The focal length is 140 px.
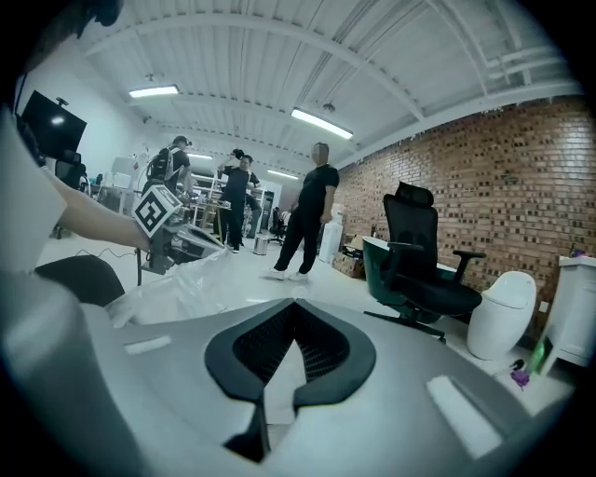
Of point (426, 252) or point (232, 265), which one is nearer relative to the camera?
point (426, 252)

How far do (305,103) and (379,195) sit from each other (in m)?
2.18

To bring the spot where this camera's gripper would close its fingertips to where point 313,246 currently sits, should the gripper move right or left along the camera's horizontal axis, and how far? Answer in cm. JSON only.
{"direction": "right", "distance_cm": 19.3}

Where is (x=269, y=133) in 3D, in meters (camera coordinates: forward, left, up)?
(3.221, 0.724, 2.646)

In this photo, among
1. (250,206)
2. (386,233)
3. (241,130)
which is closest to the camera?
(386,233)

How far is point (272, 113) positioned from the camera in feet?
7.60

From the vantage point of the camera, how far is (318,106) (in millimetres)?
2081

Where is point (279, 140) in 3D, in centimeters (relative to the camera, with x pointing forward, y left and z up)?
(348.0, 47.9, 260.9)

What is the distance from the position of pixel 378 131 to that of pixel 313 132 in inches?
54.60

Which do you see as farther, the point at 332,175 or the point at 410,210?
the point at 332,175

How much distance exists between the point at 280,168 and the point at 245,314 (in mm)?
5742

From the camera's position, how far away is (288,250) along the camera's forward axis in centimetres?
157.1

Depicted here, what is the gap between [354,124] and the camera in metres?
2.33

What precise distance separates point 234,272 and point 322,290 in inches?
39.31

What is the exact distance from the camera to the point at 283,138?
3364 millimetres

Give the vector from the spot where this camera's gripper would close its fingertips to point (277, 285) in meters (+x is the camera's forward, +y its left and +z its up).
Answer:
(1.276, 0.188, -0.475)

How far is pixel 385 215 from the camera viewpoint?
2.11 metres

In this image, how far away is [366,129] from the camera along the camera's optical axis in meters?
2.34

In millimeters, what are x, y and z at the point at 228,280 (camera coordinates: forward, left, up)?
(1232, 654, -449)

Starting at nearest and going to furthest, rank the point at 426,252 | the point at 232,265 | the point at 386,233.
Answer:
the point at 426,252 → the point at 232,265 → the point at 386,233

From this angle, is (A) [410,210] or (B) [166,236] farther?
(A) [410,210]

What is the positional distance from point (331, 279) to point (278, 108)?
330.7 cm

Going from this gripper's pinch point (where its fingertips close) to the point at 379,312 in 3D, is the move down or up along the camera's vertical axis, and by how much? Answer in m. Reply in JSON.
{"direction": "down", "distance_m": 0.662}

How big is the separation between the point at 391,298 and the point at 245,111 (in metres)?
3.86

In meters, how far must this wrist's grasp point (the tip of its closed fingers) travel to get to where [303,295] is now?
1.26

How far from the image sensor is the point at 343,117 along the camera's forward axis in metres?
2.23

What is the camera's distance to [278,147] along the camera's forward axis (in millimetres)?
3897
